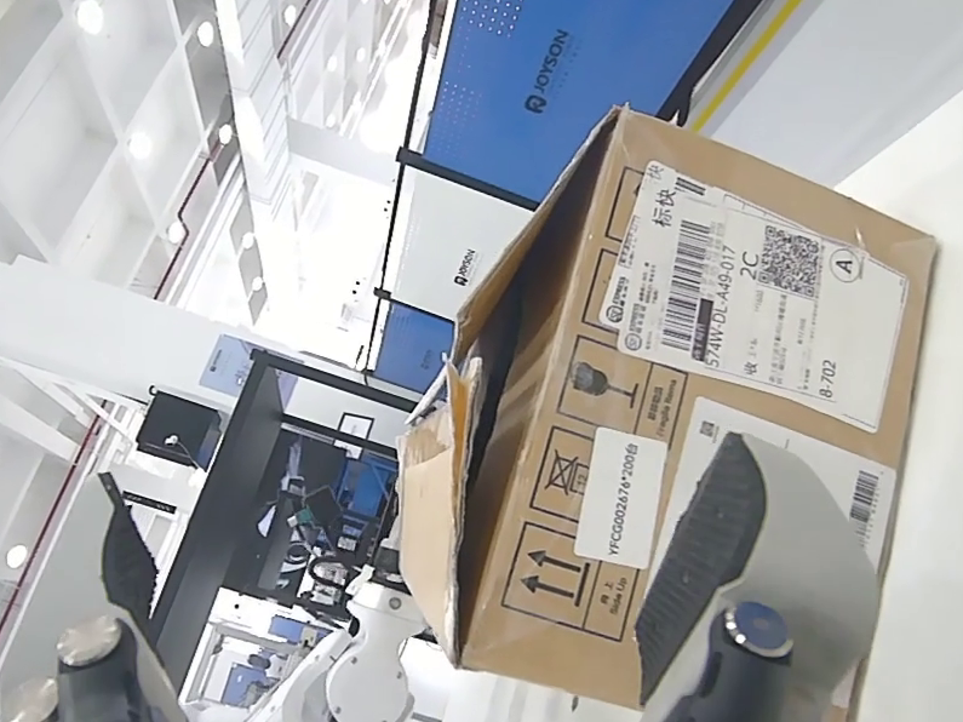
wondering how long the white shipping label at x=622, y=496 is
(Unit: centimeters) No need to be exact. 5 cm
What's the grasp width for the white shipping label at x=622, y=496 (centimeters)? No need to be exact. 3 cm
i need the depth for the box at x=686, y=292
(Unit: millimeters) 241 mm
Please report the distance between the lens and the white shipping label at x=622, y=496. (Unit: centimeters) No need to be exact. 22 cm
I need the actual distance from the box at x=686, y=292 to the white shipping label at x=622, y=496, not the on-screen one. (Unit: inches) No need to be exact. 4 in
